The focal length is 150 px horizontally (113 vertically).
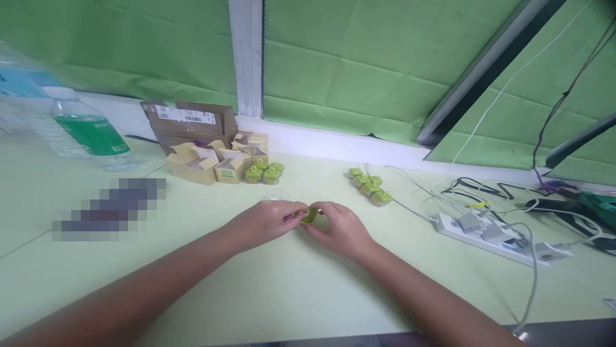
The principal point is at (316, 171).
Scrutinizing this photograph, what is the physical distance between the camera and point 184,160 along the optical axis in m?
0.37

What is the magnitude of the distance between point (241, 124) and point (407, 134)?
2.491 ft

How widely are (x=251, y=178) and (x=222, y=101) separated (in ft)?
1.43

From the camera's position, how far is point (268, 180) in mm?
442

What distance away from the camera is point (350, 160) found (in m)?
0.69

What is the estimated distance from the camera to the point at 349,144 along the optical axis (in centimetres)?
65.7

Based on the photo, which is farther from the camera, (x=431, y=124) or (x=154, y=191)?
(x=431, y=124)

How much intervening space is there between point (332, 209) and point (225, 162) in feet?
1.09

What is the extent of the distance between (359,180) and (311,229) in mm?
288

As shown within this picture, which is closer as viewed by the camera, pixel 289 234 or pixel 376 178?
pixel 289 234

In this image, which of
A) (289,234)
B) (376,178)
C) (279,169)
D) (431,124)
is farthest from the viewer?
(431,124)

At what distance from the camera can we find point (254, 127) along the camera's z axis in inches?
23.88

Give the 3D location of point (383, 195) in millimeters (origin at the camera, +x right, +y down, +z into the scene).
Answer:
(192, 91, 441)

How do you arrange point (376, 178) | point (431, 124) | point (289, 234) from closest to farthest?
point (289, 234)
point (376, 178)
point (431, 124)

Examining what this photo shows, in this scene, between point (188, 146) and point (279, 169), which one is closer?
point (188, 146)

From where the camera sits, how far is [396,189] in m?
0.58

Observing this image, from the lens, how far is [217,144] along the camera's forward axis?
41.2cm

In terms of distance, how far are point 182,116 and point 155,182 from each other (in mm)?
225

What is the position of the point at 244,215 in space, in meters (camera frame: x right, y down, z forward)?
(-0.108, 0.088, 0.231)

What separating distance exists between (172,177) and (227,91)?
0.45 metres

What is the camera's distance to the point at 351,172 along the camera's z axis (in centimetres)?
55.7

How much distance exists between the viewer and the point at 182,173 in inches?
15.78

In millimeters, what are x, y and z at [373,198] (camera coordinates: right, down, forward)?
(168, 103, 453)
